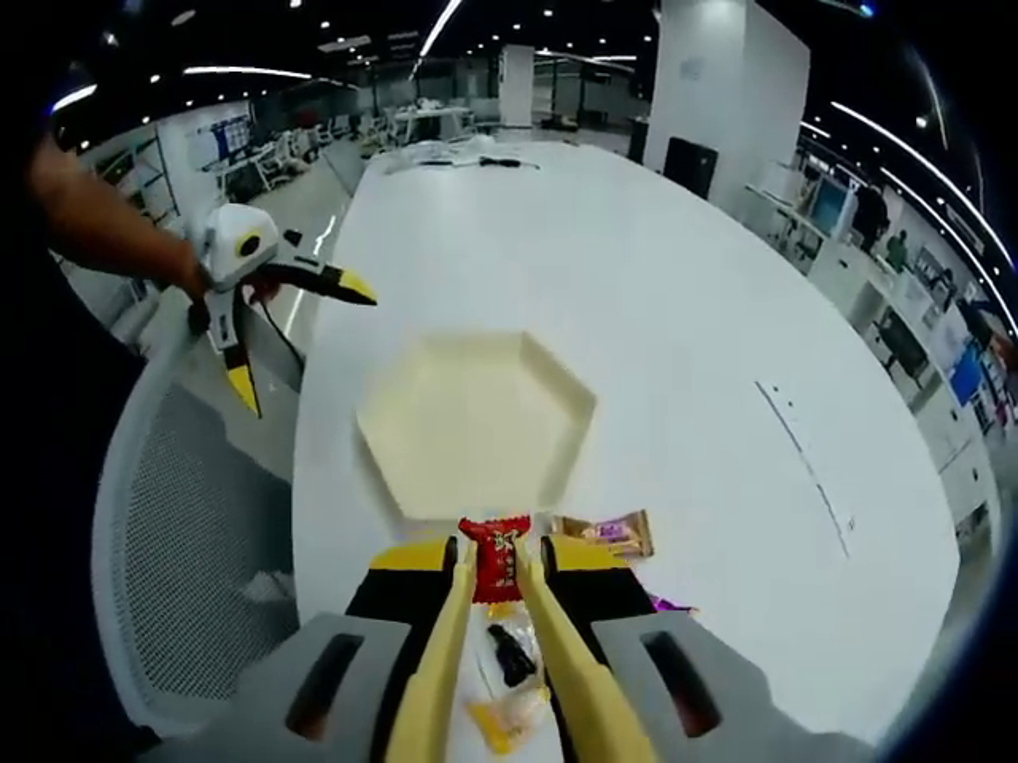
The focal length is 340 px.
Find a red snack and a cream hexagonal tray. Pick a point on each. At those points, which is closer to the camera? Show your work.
Red snack: at (497, 536), depth: about 13.0 cm
Cream hexagonal tray: at (474, 425), depth: about 32.0 cm
Depths: 13.0 < 32.0
Closer: red snack
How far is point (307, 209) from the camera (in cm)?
311.0
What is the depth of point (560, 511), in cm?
27.2
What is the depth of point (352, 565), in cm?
23.3
